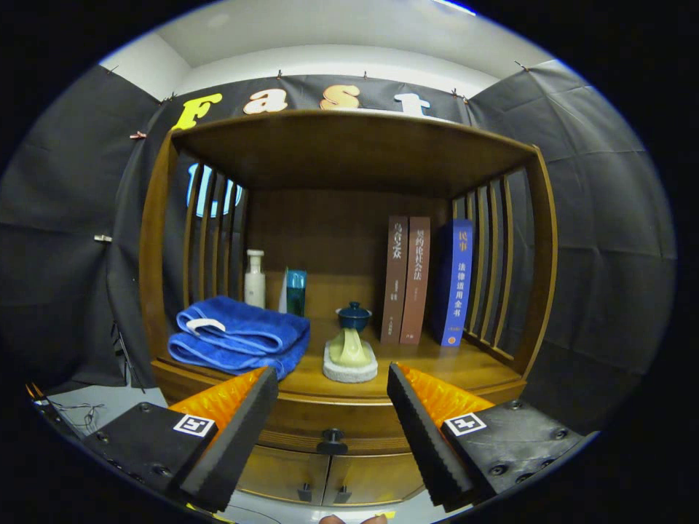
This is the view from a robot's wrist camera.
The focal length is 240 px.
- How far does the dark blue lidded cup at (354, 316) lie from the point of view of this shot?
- approx. 460mm
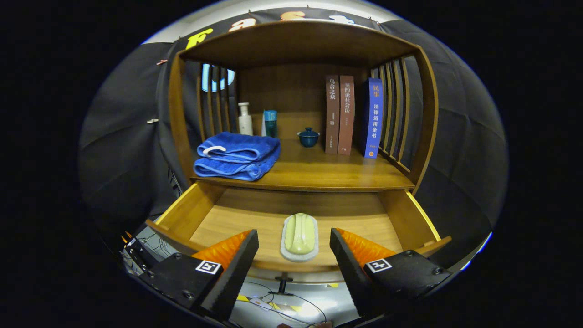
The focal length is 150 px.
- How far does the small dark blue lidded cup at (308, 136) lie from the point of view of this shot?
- approx. 450mm
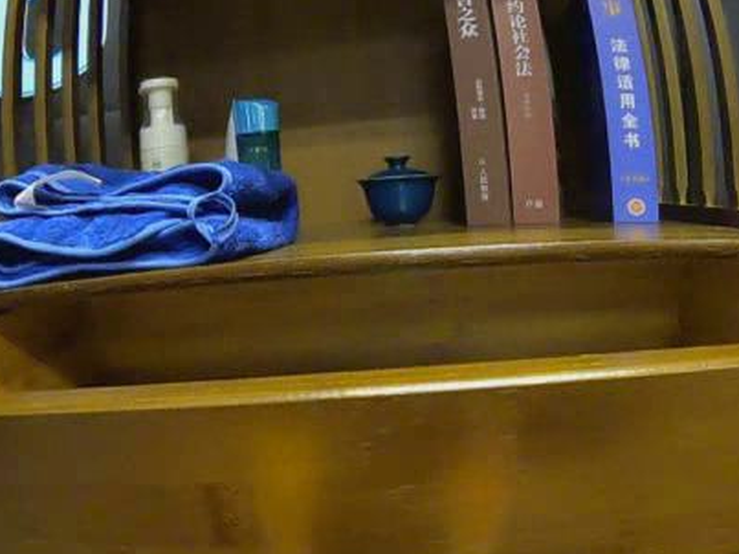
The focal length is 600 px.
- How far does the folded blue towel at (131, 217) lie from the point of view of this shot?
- approx. 315mm
